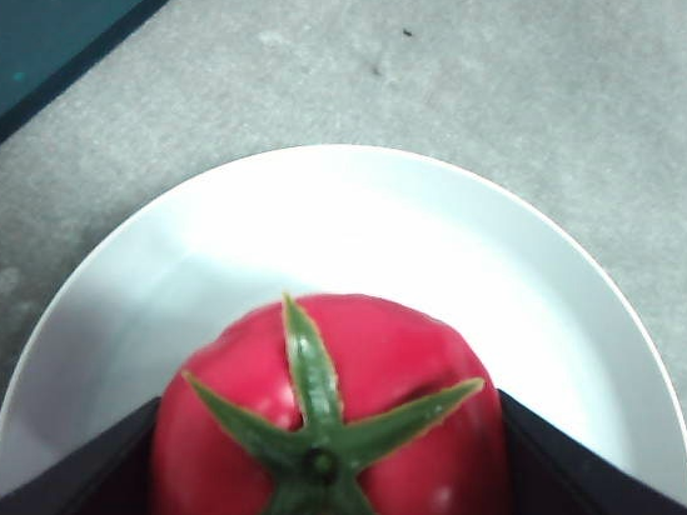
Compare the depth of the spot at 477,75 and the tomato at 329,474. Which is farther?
the spot at 477,75
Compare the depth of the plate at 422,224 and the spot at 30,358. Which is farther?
the plate at 422,224
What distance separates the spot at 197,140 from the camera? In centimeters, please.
19.8 centimeters
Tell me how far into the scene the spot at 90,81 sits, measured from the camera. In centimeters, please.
19.8 centimeters
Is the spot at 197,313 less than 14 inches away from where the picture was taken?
yes
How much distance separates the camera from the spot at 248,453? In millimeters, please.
104 millimeters
